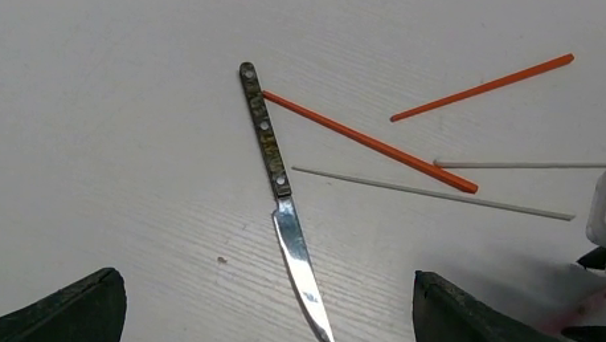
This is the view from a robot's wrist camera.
The gripper needs to line up with the dark-handled knife @ (x=282, y=214); what side-to-side move does that take? Give it in mm. Roughly is fine. right 2 mm
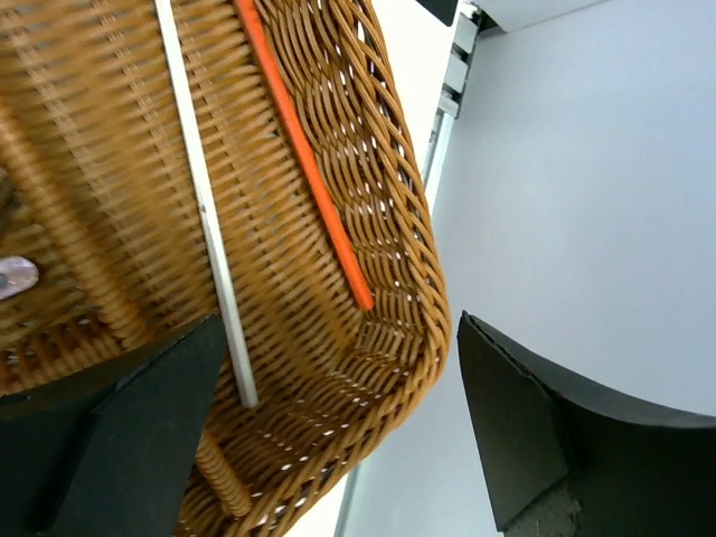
The gripper needs to line up with the pale chopstick @ (x=199, y=190); what side-to-side move does that take? Give it in mm. Roughly is fine. left 61 mm
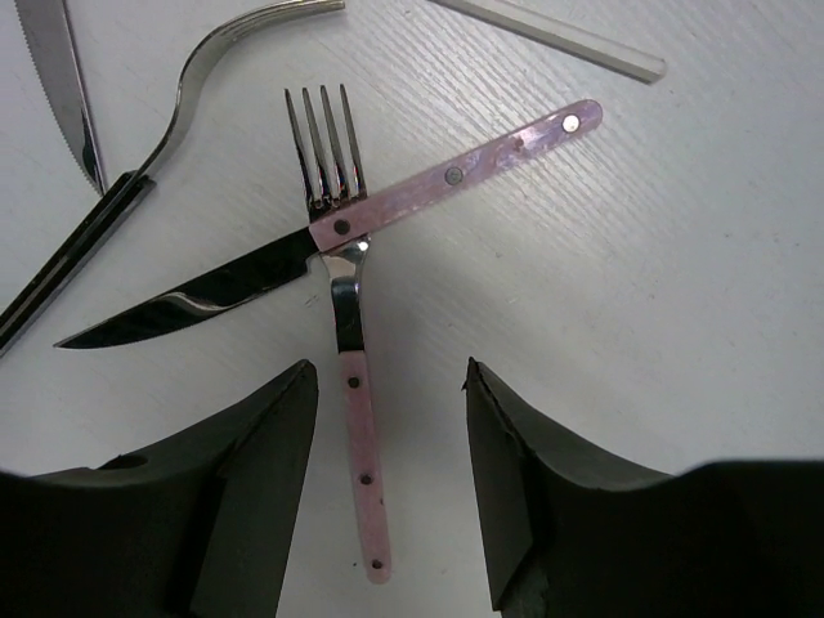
The gripper needs to line up with the pink-handled knife @ (x=451, y=173); what side-to-side move does that take? Give it in mm. Roughly is fine. right 20 mm
